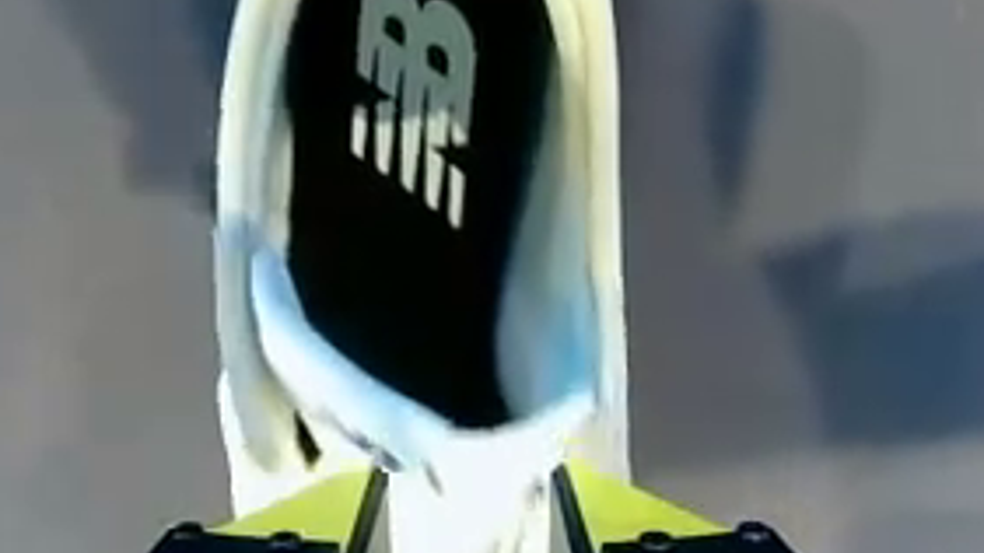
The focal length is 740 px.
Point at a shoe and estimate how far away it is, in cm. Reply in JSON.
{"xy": [421, 320], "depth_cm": 19.2}
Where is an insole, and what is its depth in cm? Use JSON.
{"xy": [421, 26], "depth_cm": 17.2}
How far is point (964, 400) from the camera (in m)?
0.261
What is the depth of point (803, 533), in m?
0.268
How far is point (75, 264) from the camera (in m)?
0.220
